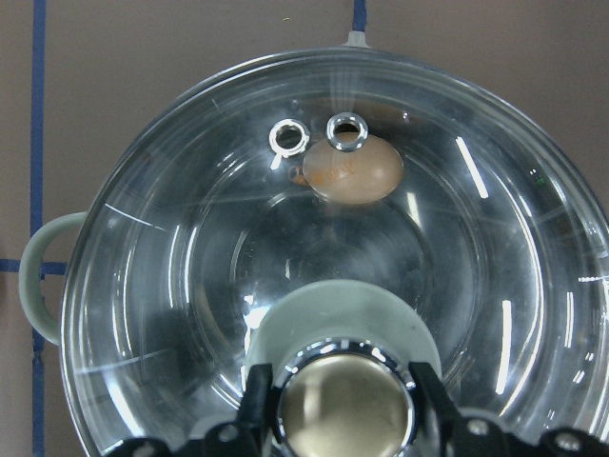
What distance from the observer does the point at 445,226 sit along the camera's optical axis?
0.266 m

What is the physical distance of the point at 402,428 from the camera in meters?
0.130

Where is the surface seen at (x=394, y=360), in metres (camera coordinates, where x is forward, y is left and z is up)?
(0.134, -0.026, -0.041)

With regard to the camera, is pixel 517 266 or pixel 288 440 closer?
pixel 288 440

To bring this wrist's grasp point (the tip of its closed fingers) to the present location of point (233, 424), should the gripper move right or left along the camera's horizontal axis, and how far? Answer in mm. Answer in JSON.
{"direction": "left", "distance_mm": 31}

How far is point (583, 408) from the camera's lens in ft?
0.635

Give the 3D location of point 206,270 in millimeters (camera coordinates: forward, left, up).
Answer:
(266, 63, -27)

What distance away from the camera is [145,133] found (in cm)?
19.1

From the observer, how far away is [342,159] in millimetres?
245

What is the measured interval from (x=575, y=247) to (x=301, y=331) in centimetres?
13.4

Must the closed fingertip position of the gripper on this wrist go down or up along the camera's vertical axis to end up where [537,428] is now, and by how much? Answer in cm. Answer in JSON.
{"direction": "down", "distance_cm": 3.5}

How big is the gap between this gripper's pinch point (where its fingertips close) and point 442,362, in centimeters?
13.5

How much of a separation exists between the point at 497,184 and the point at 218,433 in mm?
176

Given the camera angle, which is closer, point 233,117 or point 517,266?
point 233,117

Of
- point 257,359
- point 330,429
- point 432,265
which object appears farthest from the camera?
point 432,265

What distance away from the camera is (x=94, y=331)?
20.0 cm

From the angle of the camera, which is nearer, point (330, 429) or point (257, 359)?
point (330, 429)

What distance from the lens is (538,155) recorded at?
0.192m

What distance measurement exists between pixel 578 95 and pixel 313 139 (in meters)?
0.208

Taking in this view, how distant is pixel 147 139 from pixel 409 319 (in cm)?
13.3

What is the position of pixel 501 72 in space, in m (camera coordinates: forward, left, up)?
(0.314, -0.137, 0.109)

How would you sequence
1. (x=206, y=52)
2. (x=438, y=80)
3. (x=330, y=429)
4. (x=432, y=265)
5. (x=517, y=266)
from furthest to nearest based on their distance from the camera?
(x=206, y=52)
(x=432, y=265)
(x=517, y=266)
(x=438, y=80)
(x=330, y=429)

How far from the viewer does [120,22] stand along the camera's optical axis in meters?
0.329

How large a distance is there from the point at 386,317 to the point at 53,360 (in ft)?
1.014

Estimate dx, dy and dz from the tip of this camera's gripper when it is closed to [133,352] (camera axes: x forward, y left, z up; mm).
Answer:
(54, 97, -2)

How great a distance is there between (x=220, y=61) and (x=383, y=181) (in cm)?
16.3

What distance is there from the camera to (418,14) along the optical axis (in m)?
0.316
